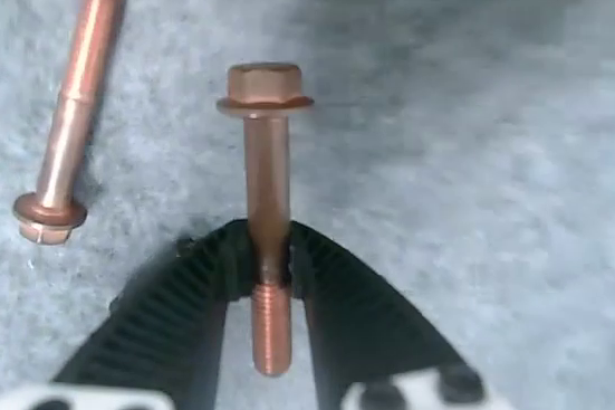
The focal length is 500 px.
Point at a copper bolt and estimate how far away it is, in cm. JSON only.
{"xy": [47, 213], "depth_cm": 15.1}
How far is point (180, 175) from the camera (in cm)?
16.4
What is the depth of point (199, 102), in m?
0.15
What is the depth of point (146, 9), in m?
0.14
